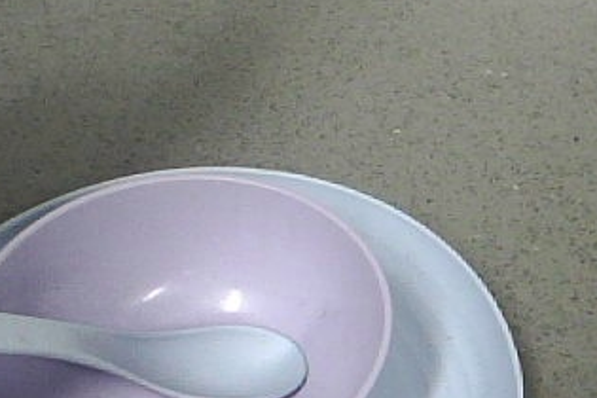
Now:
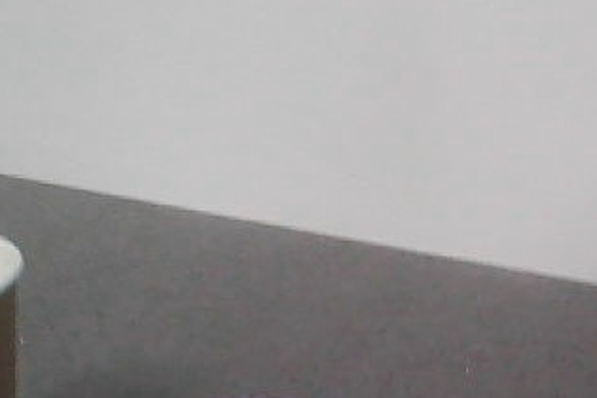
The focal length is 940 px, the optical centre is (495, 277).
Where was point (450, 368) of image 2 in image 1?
[455, 98]
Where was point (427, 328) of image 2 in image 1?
[431, 40]
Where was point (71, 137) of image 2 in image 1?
out of view
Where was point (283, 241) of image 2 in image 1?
out of view
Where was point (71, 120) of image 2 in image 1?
out of view
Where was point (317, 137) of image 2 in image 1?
out of view
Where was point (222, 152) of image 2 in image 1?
out of view
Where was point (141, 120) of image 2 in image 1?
out of view
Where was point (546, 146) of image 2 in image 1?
out of view
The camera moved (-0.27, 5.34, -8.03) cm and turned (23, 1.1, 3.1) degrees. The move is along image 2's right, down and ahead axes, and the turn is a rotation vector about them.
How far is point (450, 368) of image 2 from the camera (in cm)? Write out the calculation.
Match in image 1: (455, 98)
Lens distortion: small
Corrected for the turn = (455, 98) rotated by (-23, -1.1, -3.1) degrees = (437, 483)
Parallax in y = 483 - 368 = 115 px
Pixels from centre = 483 - 277 = 206 px
Depth = (focal length * move down - pixels from centre * move ahead) / parallax = (940 * 5.34 - 206 * (-8.03)) / 115 = (5019.6 - (-1654.18)) / 115 = 6673.78 / 115 = 58.0 cm
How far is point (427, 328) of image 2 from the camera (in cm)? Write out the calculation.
Match in image 1: (431, 40)
Lens distortion: small
Corrected for the turn = (431, 40) rotated by (-23, -1.1, -3.1) degrees = (412, 427)
Parallax in y = 427 - 328 = 99 px
Pixels from centre = 427 - 277 = 150 px
Depth = (focal length * move down - pixels from centre * move ahead) / parallax = (940 * 5.34 - 150 * (-8.03)) / 99 = (5019.6 - (-1204.5)) / 99 = 6224.1 / 99 = 62.9 cm
